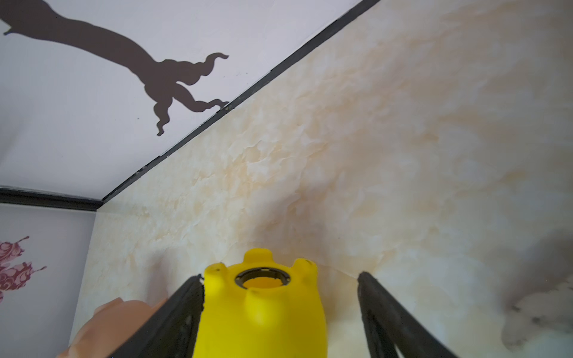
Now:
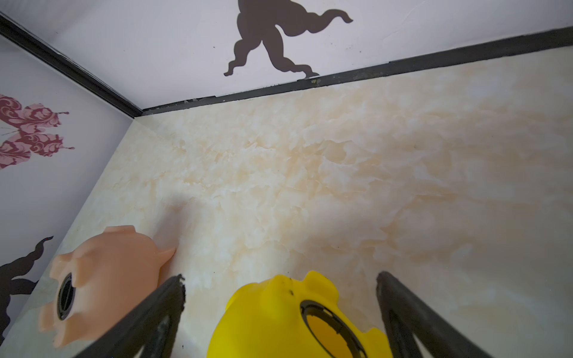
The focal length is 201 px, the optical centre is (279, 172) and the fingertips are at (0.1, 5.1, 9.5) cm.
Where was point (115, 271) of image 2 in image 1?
[113, 339]
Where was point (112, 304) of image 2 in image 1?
out of view
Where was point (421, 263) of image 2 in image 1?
[323, 200]
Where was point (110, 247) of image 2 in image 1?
[102, 323]
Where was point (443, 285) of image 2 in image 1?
[337, 206]
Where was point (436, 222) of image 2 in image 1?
[323, 168]
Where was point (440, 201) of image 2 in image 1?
[321, 152]
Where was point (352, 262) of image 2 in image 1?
[286, 226]
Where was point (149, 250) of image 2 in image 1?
[142, 309]
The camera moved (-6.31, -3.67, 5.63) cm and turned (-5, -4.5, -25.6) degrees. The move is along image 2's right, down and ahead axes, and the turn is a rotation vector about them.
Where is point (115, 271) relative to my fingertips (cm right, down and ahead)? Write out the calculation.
Same point in image 1: (113, 339)
Lens distortion: small, but non-square pixels can throw off triangulation
Estimated depth ≈ 22.8 cm
Right of the camera ≈ -18.6 cm
Down from the camera ≈ 10.5 cm
Offset = (right, down, depth) - fingertips = (-18.6, 10.5, 22.8) - (0.1, 5.1, 9.5) = (-18.7, 5.4, 13.3) cm
Between the fingers? no
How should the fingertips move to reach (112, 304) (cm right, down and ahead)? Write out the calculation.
Same point in image 1: out of view, so can't triangulate
Estimated depth ≈ 22.4 cm
Right of the camera ≈ -18.5 cm
Down from the camera ≈ 13.8 cm
Offset = (right, down, depth) - fingertips = (-18.5, 13.8, 22.4) - (0.1, 5.1, 9.5) = (-18.6, 8.7, 12.9) cm
Between the fingers? no
